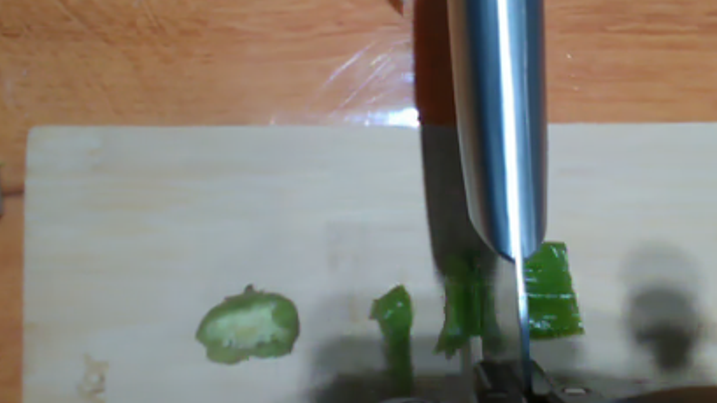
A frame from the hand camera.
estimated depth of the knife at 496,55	7.3 inches
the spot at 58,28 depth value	12.5 inches
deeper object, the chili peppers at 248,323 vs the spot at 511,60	the chili peppers at 248,323
